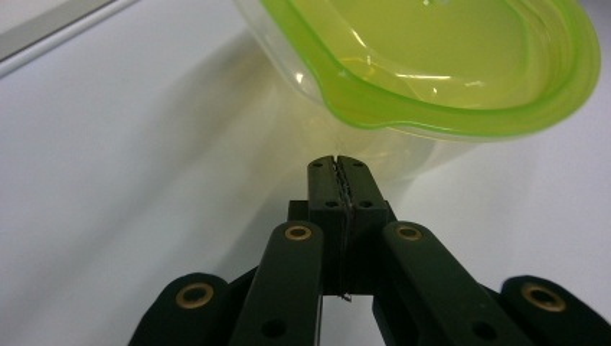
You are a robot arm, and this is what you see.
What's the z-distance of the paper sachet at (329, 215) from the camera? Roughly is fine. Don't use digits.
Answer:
Can't see any paper sachet
Find the tub and give the pixel.
Answer:
(433, 71)
